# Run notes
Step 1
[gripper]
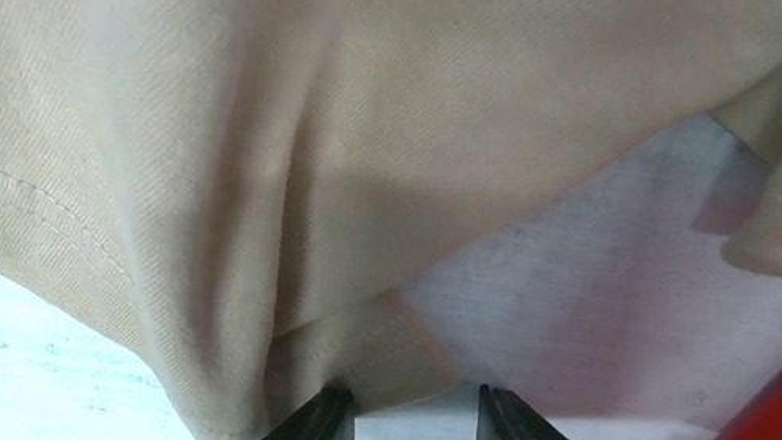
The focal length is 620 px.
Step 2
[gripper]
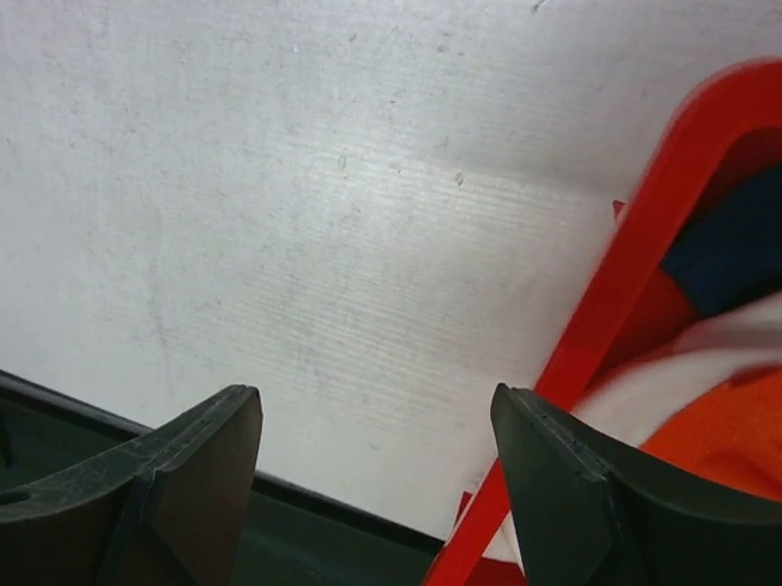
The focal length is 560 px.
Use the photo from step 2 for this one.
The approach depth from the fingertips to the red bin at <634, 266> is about 3 cm.
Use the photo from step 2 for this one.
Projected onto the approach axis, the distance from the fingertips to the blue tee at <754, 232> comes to 6 cm.
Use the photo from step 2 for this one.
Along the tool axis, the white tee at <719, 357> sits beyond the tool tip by 3 cm.
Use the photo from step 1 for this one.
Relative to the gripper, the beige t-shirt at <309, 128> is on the left.
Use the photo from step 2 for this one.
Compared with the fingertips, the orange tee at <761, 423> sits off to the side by 13 cm right.
